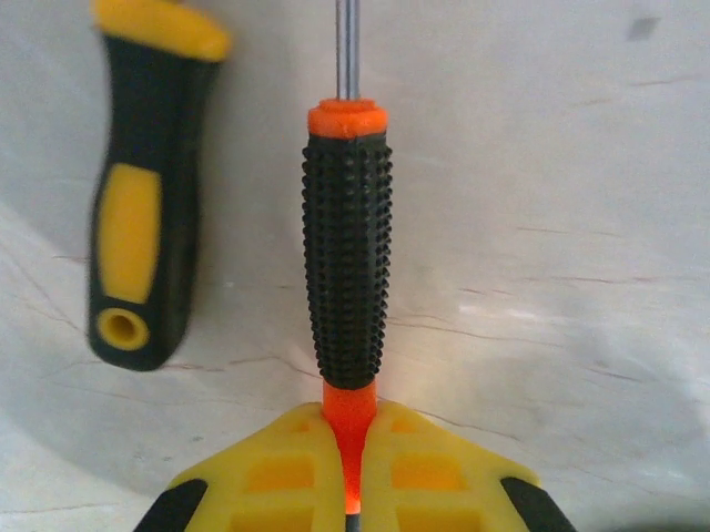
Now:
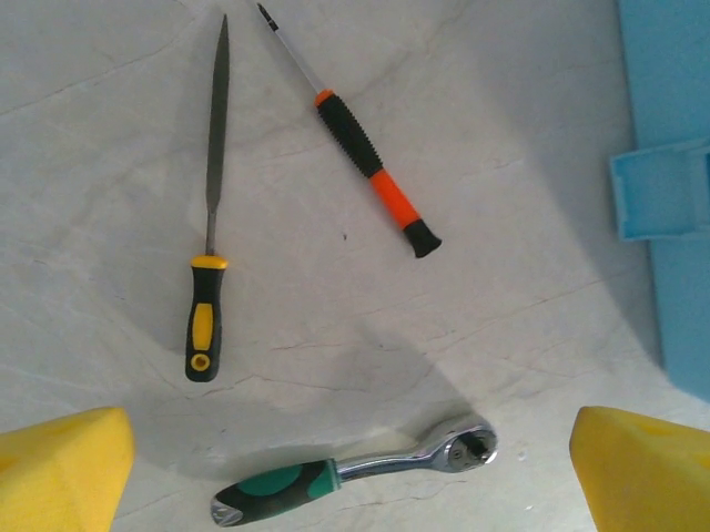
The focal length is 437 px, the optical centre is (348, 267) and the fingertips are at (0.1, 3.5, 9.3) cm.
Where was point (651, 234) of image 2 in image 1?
out of view
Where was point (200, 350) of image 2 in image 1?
[120, 301]
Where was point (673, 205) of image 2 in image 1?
out of view
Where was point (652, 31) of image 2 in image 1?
out of view
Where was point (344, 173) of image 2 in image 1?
out of view
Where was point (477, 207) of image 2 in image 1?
out of view
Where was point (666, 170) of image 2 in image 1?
out of view
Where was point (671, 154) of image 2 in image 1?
out of view
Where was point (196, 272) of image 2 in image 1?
[118, 57]
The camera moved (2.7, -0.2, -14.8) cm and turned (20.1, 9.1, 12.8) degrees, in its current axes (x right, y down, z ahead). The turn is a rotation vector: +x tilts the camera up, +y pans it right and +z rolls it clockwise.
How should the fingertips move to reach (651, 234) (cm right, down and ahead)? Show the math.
Match in image 1: out of view, so can't triangulate
Depth by eye ≈ 22.9 cm
Right of the camera ≈ 16.1 cm
Down from the camera ≈ -1.8 cm
Offset = (right, down, depth) - fingertips = (16.1, -1.8, 22.9) - (0.1, 3.5, 9.3) = (16.0, -5.3, 13.6) cm
Would closing now pinch that exact spot? no
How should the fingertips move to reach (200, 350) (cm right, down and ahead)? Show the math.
Match in image 1: (120, 301)
Lens distortion: small
With the camera's turn undone = (120, 301) rotated by (-20.1, -9.1, -12.8) degrees = (22, 554)
Shift in y = 554 - 350 = 204 px
Pixels from centre = 554 - 267 = 287 px
Depth = (focal length · move down - pixels from centre · move ahead) / shift = (437 · (-0.2) - 287 · (-14.8)) / 204 = (-87.4 - (-4247.6)) / 204 = 4160.2 / 204 = 20.4 cm
Right of the camera = (x - centre x) · depth / focal length = (200 - 348) · 20.4 / 437 = -6.9 cm
Down from the camera = (y - centre y) · depth / focal length = (350 - 267) · 20.4 / 437 = 3.9 cm
Offset = (right, down, depth) - fingertips = (-6.9, 3.9, 20.4) - (0.1, 3.5, 9.3) = (-7.0, 0.4, 11.1) cm
Would closing now pinch that exact spot? no
